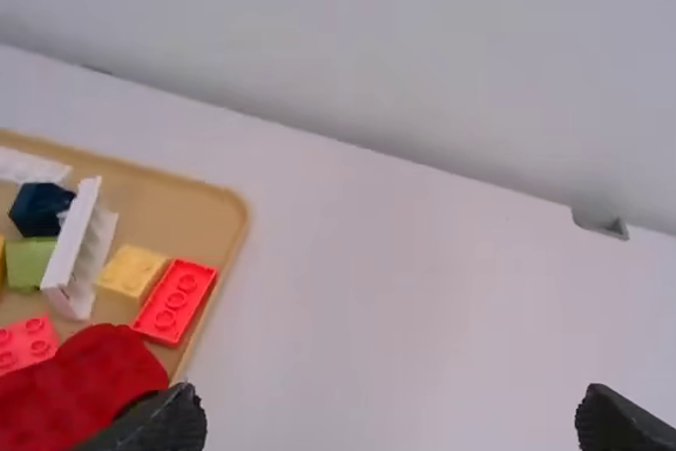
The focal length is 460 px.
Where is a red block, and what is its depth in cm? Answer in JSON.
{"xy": [176, 302], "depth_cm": 31.6}
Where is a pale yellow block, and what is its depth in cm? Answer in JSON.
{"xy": [134, 273], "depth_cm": 31.1}
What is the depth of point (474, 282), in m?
0.408
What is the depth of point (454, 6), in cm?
40.4
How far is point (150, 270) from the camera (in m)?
0.316
